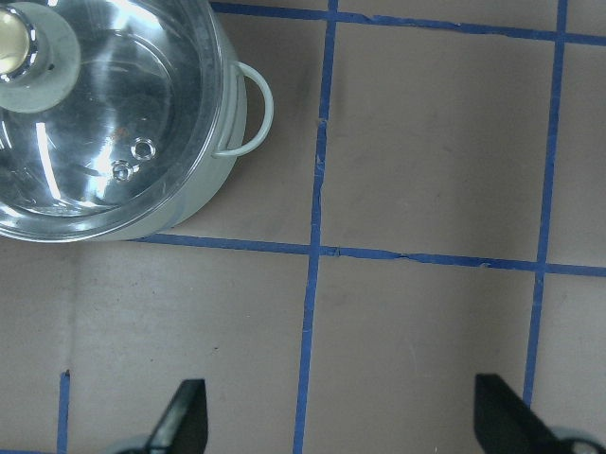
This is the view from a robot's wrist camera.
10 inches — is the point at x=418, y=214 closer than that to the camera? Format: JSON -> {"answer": false}
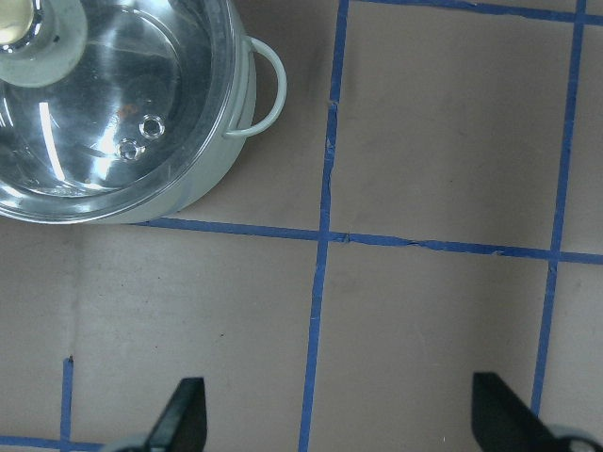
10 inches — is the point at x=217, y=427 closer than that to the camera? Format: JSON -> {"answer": false}
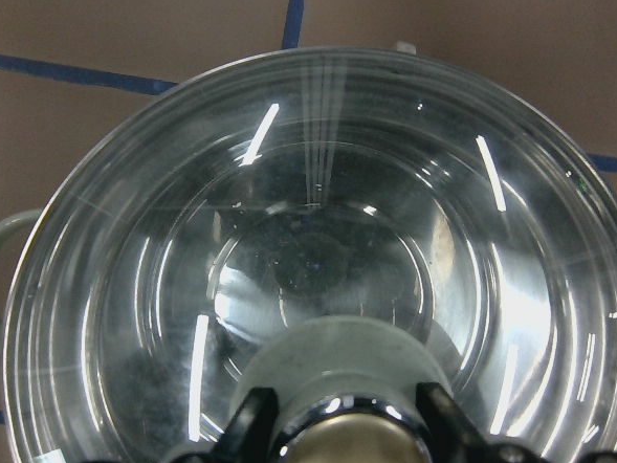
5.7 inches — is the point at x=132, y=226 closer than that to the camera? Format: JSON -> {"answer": false}
